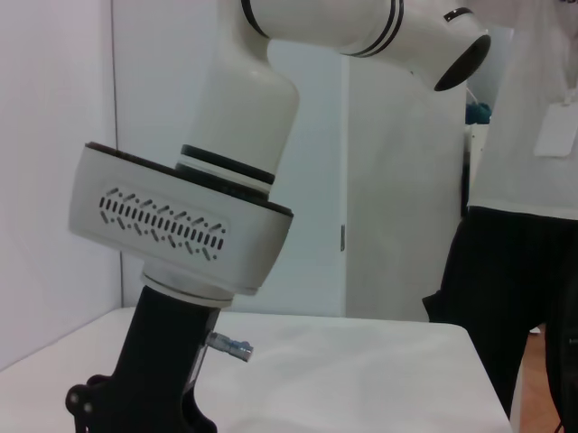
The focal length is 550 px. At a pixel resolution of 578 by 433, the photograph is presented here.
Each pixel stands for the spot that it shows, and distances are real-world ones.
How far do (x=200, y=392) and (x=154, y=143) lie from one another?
1.540ft

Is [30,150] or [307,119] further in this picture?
[307,119]

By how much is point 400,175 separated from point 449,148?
0.191 meters

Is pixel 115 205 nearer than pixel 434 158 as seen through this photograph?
Yes

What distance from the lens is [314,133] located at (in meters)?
0.898

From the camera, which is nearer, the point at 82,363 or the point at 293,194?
the point at 82,363

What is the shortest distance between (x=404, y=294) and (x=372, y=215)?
29.1 centimetres

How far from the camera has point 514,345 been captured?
97.0 centimetres

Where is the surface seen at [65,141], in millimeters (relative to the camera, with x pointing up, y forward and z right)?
(113, 796, -312)

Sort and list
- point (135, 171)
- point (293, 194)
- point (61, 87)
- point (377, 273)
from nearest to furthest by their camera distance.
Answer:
1. point (135, 171)
2. point (61, 87)
3. point (293, 194)
4. point (377, 273)

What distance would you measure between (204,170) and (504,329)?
0.817 m

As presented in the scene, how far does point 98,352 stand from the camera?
74.7 centimetres

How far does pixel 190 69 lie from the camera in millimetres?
913

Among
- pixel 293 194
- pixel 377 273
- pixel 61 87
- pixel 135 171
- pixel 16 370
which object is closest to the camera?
pixel 135 171

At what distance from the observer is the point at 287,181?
911 mm

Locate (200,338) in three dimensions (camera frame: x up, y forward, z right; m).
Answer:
(-0.069, 0.318, -0.048)

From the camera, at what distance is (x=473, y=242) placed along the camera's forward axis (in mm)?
1000

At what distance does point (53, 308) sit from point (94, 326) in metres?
0.098

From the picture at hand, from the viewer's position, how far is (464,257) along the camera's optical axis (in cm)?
100.4

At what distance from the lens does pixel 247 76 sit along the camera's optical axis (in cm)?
30.7

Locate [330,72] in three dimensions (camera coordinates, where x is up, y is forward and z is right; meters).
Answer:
(0.236, 0.883, 0.077)

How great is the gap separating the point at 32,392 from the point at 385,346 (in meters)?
0.449

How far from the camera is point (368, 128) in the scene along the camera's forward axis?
1840 millimetres
